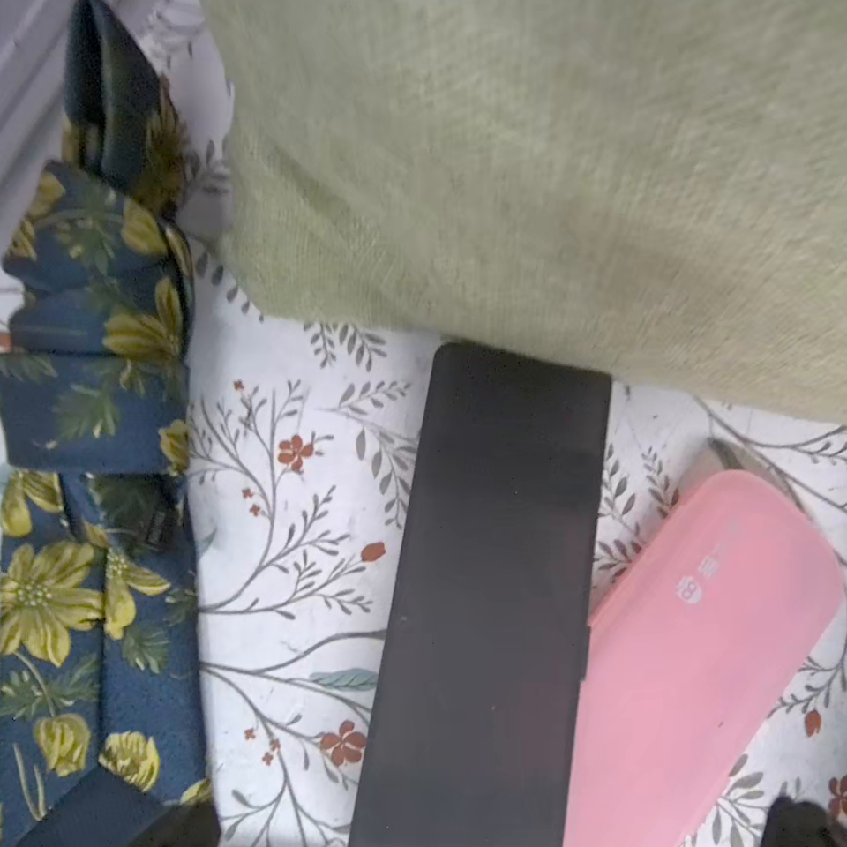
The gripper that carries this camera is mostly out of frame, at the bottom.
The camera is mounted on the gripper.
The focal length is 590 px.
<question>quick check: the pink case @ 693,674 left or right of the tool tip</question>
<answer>right</answer>
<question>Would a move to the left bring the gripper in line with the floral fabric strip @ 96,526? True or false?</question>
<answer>true</answer>
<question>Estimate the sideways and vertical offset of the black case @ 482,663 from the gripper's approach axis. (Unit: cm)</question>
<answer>left: 0.9, then down: 4.6</answer>
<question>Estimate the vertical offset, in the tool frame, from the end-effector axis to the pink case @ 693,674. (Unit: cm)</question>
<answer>down: 7.0</answer>
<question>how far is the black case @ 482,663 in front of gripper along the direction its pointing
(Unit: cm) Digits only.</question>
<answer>9.1</answer>
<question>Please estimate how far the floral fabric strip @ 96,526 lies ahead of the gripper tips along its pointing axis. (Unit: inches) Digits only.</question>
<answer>4.3</answer>
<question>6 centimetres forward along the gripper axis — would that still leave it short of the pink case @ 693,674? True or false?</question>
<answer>true</answer>
